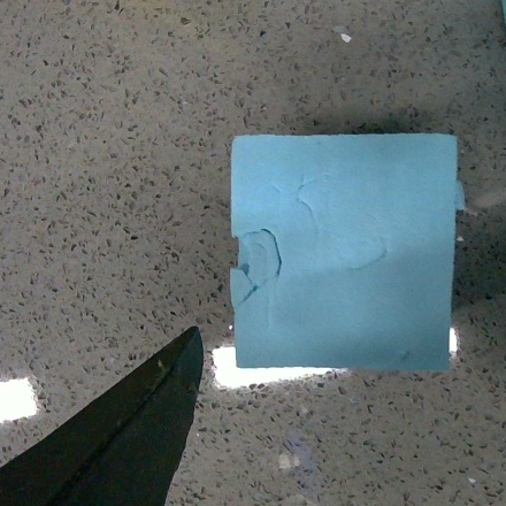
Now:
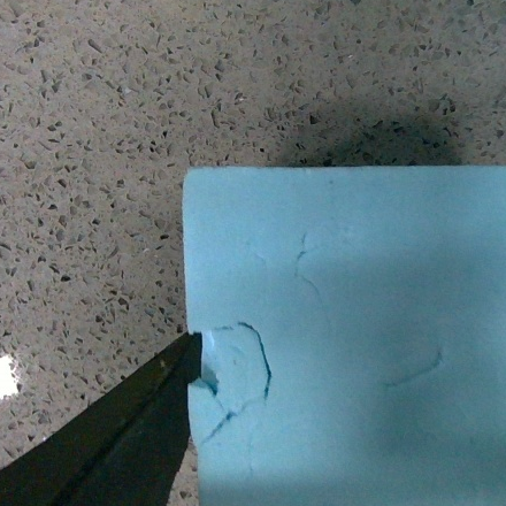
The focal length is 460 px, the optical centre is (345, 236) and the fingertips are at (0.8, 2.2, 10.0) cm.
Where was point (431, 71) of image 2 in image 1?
[401, 88]
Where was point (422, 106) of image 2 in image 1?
[394, 112]
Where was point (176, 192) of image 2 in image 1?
[216, 174]
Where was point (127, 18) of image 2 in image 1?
[186, 53]
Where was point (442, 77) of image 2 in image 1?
[408, 92]
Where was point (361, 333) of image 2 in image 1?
[337, 235]
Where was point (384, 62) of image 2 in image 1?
[367, 82]
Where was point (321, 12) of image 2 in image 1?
[322, 47]
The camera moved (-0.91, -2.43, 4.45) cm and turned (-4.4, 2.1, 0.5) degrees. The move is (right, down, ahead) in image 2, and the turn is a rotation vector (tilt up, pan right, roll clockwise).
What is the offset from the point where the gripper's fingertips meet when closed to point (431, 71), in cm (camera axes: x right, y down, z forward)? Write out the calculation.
Match in image 1: (401, 88)
Lens distortion: small
Without the rotation = (401, 88) rotated by (4.4, -2.1, -0.5) degrees = (384, 48)
Shift in x = 384 - 431 = -47 px
Pixels from centre = 384 - 345 = 39 px
Depth = (focal length * move right - pixels from centre * move ahead) / shift = (460 * (-0.91) - 39 * 4.45) / (-47) = (-418.6 - 173.55) / (-47) = -592.15 / (-47) = 12.6 cm
Right of the camera = (x - centre x) * depth / focal length = (431 - 345) * 12.6 / 460 = 2.4 cm
Down from the camera = (y - centre y) * depth / focal length = (71 - 236) * 12.6 / 460 = -4.5 cm
Offset = (right, down, depth) - fingertips = (2.4, -4.5, 12.6) - (0.8, 2.2, 10.0) = (1.6, -6.7, 2.6) cm
Between the fingers? no
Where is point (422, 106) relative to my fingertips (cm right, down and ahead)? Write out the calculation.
Match in image 1: (394, 112)
Lens distortion: small
Without the rotation = (394, 112) rotated by (4.4, -2.1, -0.5) degrees = (377, 73)
Shift in x = 377 - 422 = -45 px
Pixels from centre = 377 - 345 = 32 px
Depth = (focal length * move right - pixels from centre * move ahead) / shift = (460 * (-0.91) - 32 * 4.45) / (-45) = (-418.6 - 142.4) / (-45) = -561 / (-45) = 12.5 cm
Right of the camera = (x - centre x) * depth / focal length = (422 - 345) * 12.5 / 460 = 2.1 cm
Down from the camera = (y - centre y) * depth / focal length = (106 - 236) * 12.5 / 460 = -3.5 cm
Offset = (right, down, depth) - fingertips = (2.1, -3.5, 12.5) - (0.8, 2.2, 10.0) = (1.3, -5.7, 2.5) cm
Between the fingers? no
